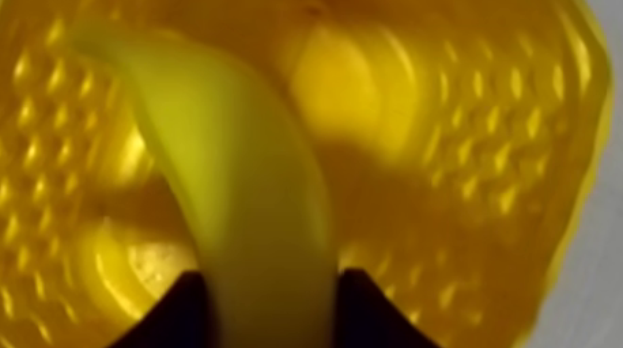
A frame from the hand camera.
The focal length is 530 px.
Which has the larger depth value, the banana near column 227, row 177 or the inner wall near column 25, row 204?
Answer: The inner wall.
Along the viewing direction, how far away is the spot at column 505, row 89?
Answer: Roughly 18.8 centimeters.
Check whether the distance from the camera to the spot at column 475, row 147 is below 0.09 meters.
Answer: No.
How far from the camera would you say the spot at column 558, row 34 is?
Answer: Roughly 15.5 centimeters.
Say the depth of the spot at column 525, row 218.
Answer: Roughly 17.2 centimeters.
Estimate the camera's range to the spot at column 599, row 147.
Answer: Roughly 15.0 centimeters.
